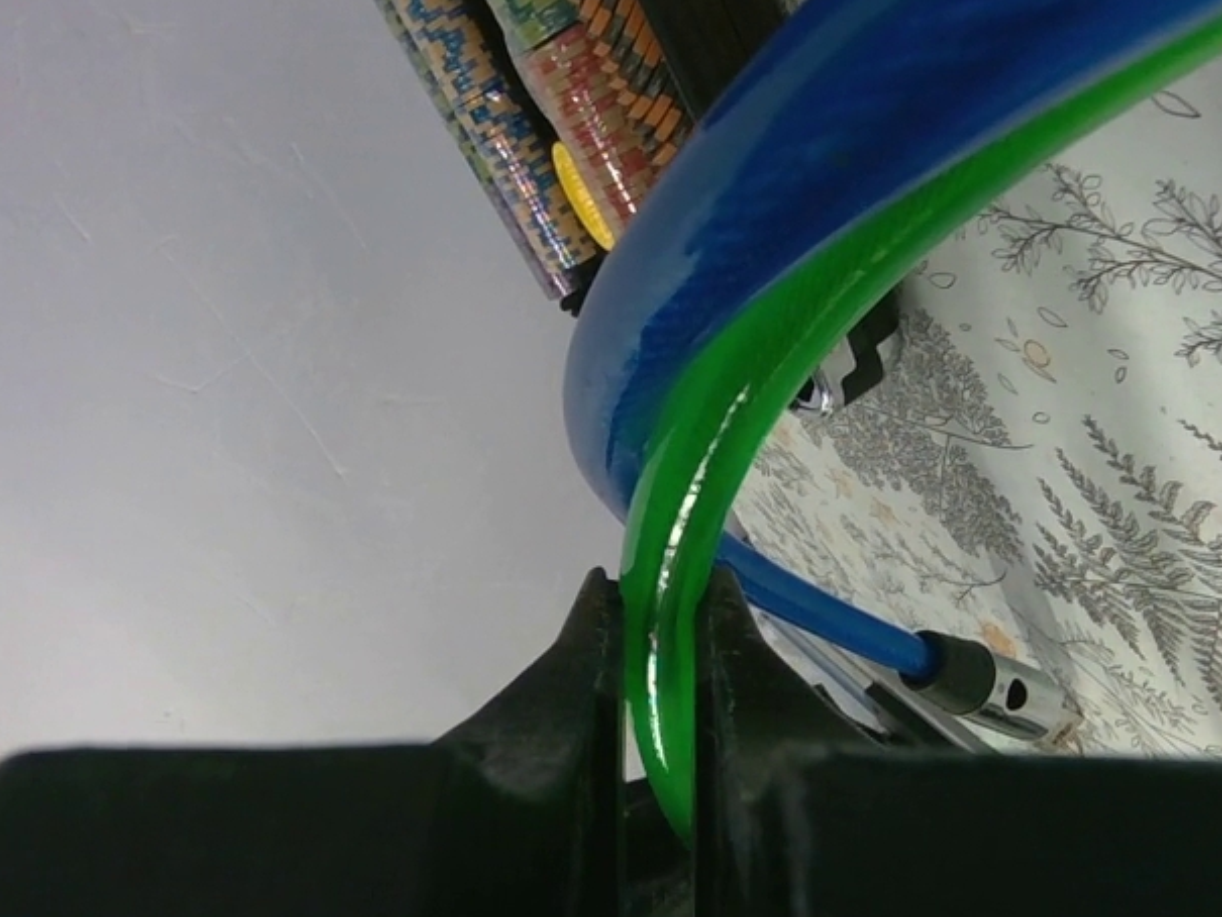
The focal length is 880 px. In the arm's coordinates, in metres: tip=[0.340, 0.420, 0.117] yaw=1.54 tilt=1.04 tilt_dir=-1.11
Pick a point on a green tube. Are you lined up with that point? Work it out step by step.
Green tube: at (734, 390)
Where the gripper would land if it went straight down: (1136, 261)
Error right in the image: about -0.010 m
Error up in the image: about 0.041 m, after correcting for the viewing angle (in raw pixels, the point is below the landing spot)
Image right, in the arm's axes = (cos(yaw), sin(yaw)) = (cos(1.54), sin(1.54)) = (0.031, 1.000)
Image up, in the arm's axes = (-sin(yaw), cos(yaw)) = (-1.000, 0.031)
Move = error right * image right + error up * image up = -0.010 * (0.031, 1.000) + 0.041 * (-1.000, 0.031) = (-0.041, -0.009) m
Goal = tip + move = (0.340, 0.420) + (-0.041, -0.009) = (0.299, 0.411) m
Length of the move = sqrt((-0.041)^2 + (-0.009)^2) = 0.042 m
Lined up (within 0.02 m)? 0.042 >= 0.02, so no
